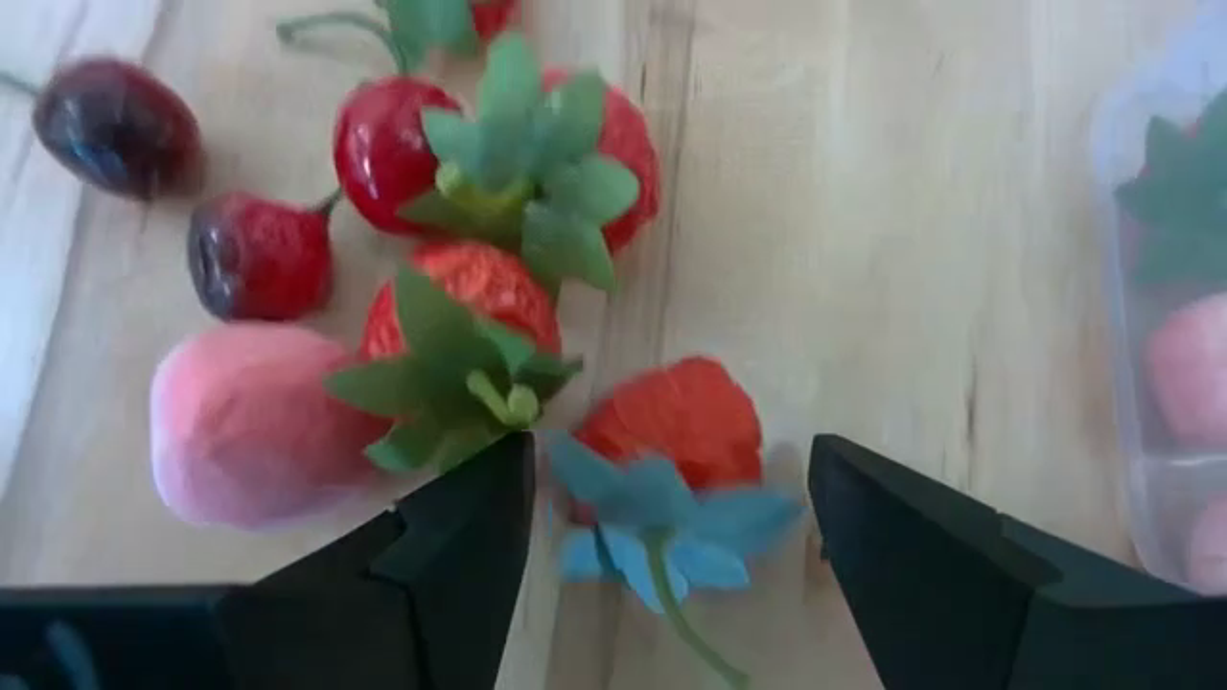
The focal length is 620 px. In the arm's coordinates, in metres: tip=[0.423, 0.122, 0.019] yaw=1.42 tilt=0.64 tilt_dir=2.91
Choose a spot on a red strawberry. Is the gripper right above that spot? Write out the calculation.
Red strawberry: pixel (675, 413)
Where the gripper would land: (676, 459)
Gap right in the picture: about -0.002 m
Gap up in the picture: about 0.006 m
Picture right, in the arm's axes = (cos(yaw), sin(yaw)) = (cos(1.42), sin(1.42)) = (0.150, 0.989)
Picture up, in the arm's axes = (-sin(yaw), cos(yaw)) = (-0.989, 0.150)
Move = gap right * picture right + gap up * picture up = -0.002 * (0.150, 0.989) + 0.006 * (-0.989, 0.150) = (-0.006, -0.001) m
Target = tip + move = (0.423, 0.122) + (-0.006, -0.001) = (0.417, 0.121) m
Distance to move = sqrt((-0.006)^2 + (-0.001)^2) = 0.006 m
Lined up (within 0.02 m)? 0.006 < 0.02, so yes
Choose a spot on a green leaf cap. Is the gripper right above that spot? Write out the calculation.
Green leaf cap: pixel (466, 390)
Where the gripper would land: (676, 459)
Gap right in the picture: about -0.032 m
Gap up in the picture: about 0.007 m
Picture right, in the arm's axes = (cos(yaw), sin(yaw)) = (cos(1.42), sin(1.42)) = (0.150, 0.989)
Picture up, in the arm's axes = (-sin(yaw), cos(yaw)) = (-0.989, 0.150)
Move = gap right * picture right + gap up * picture up = -0.032 * (0.150, 0.989) + 0.007 * (-0.989, 0.150) = (-0.012, -0.031) m
Target = tip + move = (0.423, 0.122) + (-0.012, -0.031) = (0.411, 0.091) m
Distance to move = sqrt((-0.012)^2 + (-0.031)^2) = 0.033 m
Lined up (within 0.02 m)? 0.033 >= 0.02, so no
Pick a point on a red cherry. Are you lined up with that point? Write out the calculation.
Red cherry: pixel (386, 161)
Where the gripper would land: (676, 459)
Gap right in the picture: about -0.048 m
Gap up in the picture: about 0.045 m
Picture right, in the arm's axes = (cos(yaw), sin(yaw)) = (cos(1.42), sin(1.42)) = (0.150, 0.989)
Picture up, in the arm's axes = (-sin(yaw), cos(yaw)) = (-0.989, 0.150)
Move = gap right * picture right + gap up * picture up = -0.048 * (0.150, 0.989) + 0.045 * (-0.989, 0.150) = (-0.052, -0.041) m
Target = tip + move = (0.423, 0.122) + (-0.052, -0.041) = (0.371, 0.081) m
Distance to move = sqrt((-0.052)^2 + (-0.041)^2) = 0.066 m
Lined up (within 0.02 m)? 0.066 >= 0.02, so no
